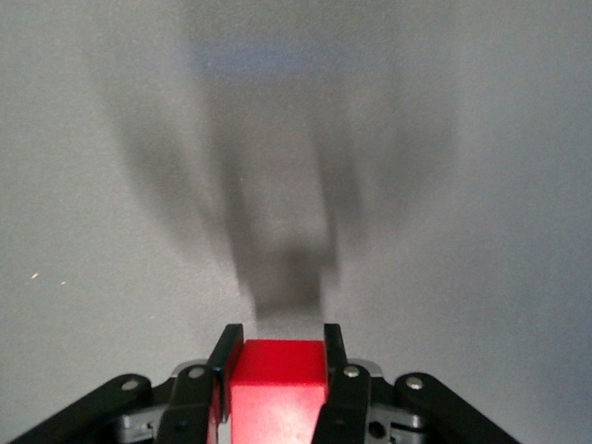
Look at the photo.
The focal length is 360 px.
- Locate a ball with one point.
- ball not visible
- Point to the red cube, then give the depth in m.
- 275,384, 0.123 m
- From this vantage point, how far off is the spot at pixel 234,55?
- 0.139 m
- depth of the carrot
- can't see any carrot
